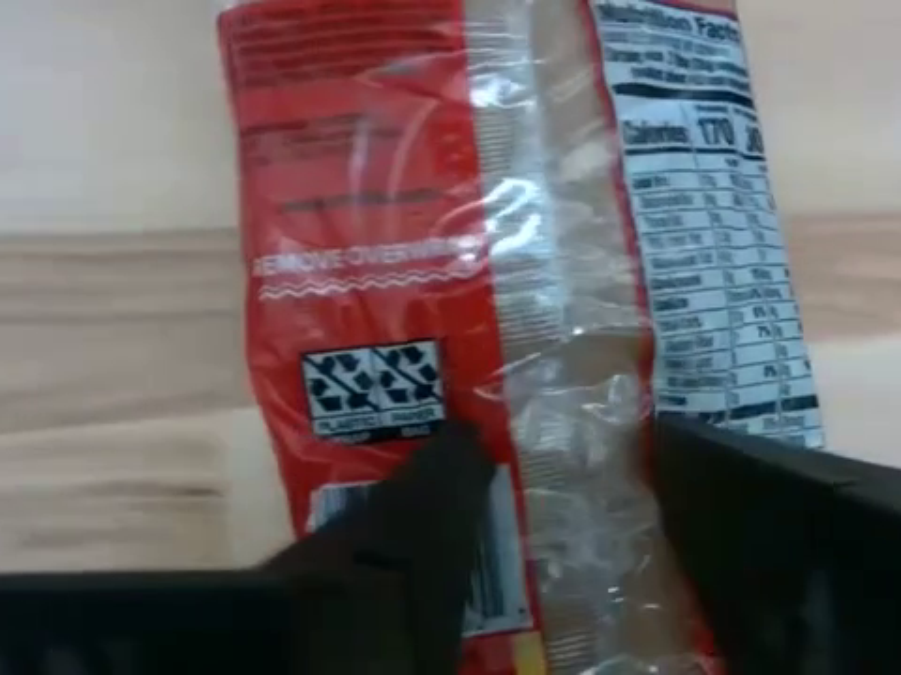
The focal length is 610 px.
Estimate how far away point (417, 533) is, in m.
0.067
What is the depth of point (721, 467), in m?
0.080
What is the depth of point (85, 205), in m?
0.102
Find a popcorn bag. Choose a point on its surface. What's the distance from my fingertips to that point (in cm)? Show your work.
Where the fingertips would meet: at (564, 449), depth ~ 11.0 cm
Popcorn bag: at (513, 240), depth ~ 8.9 cm
Ahead = object depth - fingertip depth = 8.9 - 11.0 = -2.1 cm
Right of the fingertips ~ -0.9 cm
Down from the fingertips ~ -3.4 cm
Straight-line distance = sqrt(ahead**2 + right**2 + down**2) = sqrt((-2.1)**2 + (-0.9)**2 + (-3.4)**2) = 4.1 cm
